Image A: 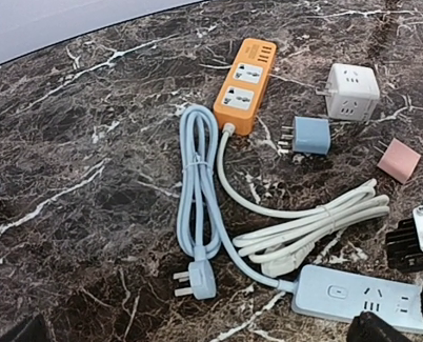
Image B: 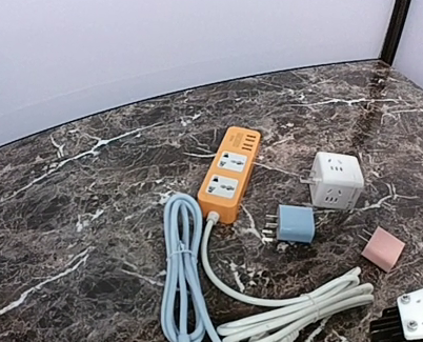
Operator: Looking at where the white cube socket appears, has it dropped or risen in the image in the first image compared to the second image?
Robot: risen
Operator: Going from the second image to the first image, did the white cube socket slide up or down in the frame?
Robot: up
